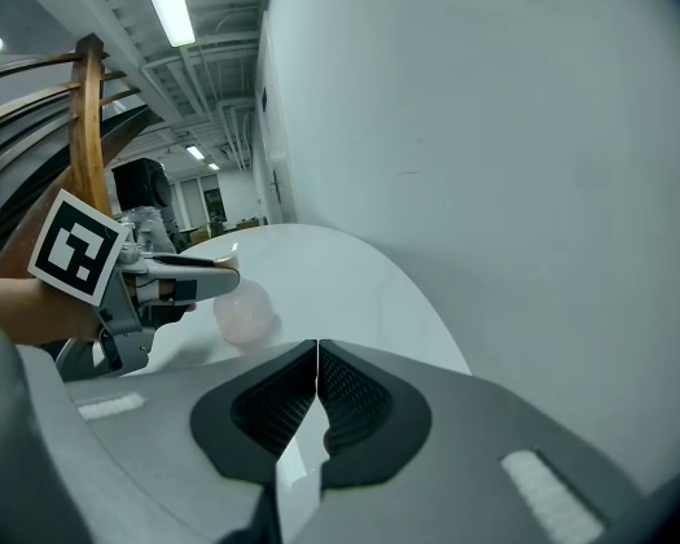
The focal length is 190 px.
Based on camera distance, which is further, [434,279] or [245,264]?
[245,264]

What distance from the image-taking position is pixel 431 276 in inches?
13.36

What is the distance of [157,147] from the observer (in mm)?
2126

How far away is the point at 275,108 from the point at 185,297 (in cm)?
132.8

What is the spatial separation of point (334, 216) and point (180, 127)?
3156 mm

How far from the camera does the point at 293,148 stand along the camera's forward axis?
2.800ft

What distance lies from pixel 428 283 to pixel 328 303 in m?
0.188

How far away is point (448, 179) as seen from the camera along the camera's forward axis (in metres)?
0.247

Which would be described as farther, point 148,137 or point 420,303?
point 148,137

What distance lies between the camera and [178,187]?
2.755 m

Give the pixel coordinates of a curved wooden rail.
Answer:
(90, 126)

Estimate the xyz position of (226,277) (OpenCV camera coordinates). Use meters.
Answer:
(-0.122, 0.008, 0.192)

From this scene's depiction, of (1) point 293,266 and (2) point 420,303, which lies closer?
(2) point 420,303

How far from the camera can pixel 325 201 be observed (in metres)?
0.692

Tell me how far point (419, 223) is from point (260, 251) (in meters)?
0.445

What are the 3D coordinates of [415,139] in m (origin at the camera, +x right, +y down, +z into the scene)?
(0.125, -0.208, 0.268)

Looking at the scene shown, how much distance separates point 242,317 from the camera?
0.711 ft

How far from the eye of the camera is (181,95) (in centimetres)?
136.3
